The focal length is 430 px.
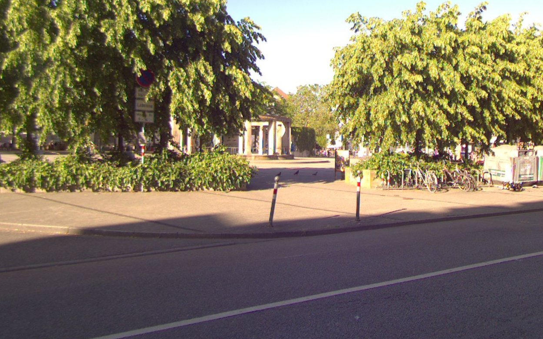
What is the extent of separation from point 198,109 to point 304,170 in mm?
8400

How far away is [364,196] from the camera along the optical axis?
1244 centimetres

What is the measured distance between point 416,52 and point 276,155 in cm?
2053

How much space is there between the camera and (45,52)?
11.4 meters

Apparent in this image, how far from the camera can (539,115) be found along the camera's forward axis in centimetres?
1860

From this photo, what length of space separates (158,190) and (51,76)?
4073 mm

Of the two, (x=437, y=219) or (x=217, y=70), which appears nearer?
(x=437, y=219)

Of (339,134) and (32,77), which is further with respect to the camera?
(339,134)

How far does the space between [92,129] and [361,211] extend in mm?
8633

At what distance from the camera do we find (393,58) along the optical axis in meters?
14.9

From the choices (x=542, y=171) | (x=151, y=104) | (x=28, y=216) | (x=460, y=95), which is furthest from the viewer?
(x=542, y=171)

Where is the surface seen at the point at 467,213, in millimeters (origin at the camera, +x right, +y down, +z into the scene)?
(4823, 1059, 10120)

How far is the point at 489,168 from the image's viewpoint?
16456mm

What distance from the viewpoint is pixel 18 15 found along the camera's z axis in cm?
1164

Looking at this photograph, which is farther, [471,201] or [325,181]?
[325,181]

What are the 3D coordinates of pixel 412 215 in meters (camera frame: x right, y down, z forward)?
(3.21, 1.00, 9.50)

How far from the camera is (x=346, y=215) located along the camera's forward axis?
9.51m

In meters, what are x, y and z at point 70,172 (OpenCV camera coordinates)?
(-5.84, 0.06, 13.40)

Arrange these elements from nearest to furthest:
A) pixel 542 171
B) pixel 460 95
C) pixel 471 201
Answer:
pixel 471 201 < pixel 460 95 < pixel 542 171

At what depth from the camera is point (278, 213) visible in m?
9.76

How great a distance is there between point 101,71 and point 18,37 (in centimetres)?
204

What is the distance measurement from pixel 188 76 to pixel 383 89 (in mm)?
7000

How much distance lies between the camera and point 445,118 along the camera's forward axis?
14718mm
